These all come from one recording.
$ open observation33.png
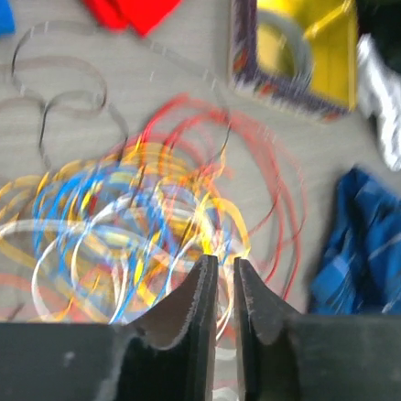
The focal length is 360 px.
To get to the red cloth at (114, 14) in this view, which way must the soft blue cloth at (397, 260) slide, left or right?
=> left
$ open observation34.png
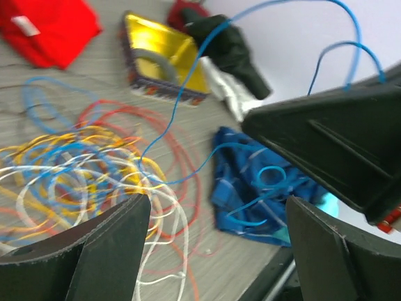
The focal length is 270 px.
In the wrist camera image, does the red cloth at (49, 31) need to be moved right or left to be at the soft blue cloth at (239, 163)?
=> right
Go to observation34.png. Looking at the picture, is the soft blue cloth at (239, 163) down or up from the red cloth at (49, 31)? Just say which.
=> down
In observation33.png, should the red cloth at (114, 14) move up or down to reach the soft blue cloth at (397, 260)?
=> down
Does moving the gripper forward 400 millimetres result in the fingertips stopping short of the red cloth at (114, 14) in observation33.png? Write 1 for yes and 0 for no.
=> 0
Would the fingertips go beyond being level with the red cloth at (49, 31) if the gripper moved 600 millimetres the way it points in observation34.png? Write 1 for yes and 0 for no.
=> 1
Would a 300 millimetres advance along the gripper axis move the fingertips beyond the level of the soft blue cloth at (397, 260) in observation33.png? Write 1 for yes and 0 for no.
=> 1
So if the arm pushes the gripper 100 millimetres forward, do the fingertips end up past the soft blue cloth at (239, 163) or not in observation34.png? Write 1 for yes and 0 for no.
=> 0
